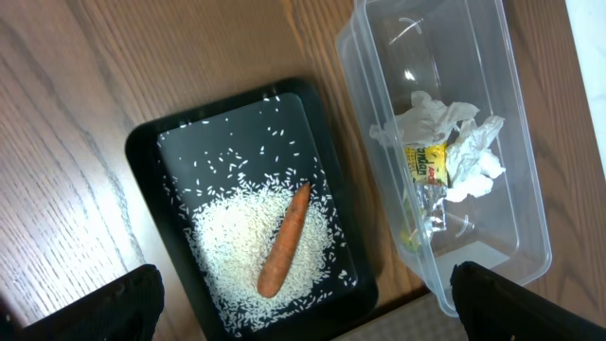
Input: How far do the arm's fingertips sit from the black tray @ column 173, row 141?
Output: 268 millimetres
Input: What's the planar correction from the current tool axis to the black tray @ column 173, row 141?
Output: left: 136 millimetres and down: 40 millimetres
